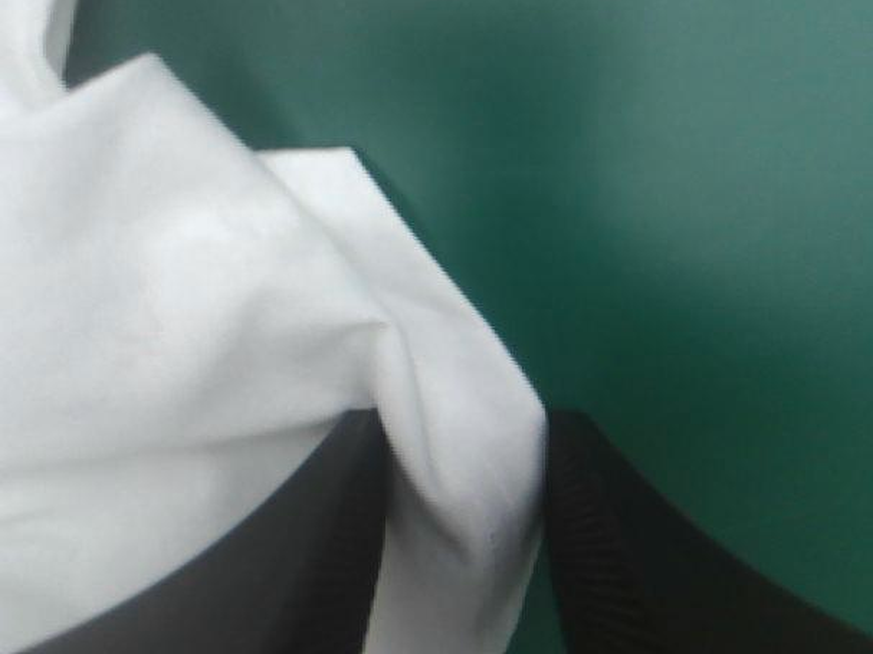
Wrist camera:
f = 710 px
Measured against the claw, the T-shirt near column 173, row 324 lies left.
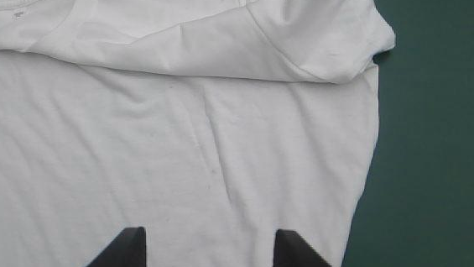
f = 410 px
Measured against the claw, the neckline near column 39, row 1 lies left.
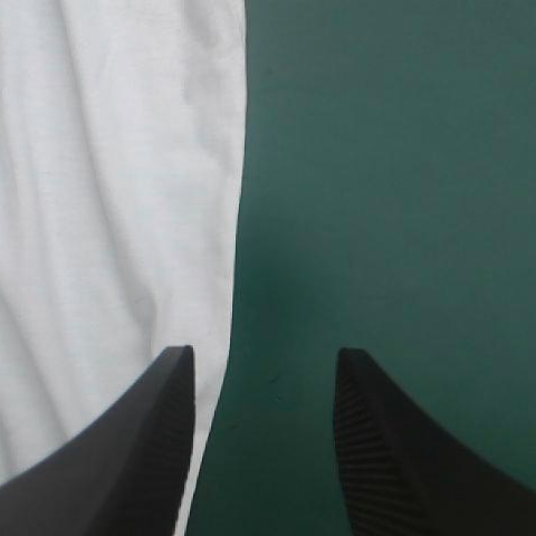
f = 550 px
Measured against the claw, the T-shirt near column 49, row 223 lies left.
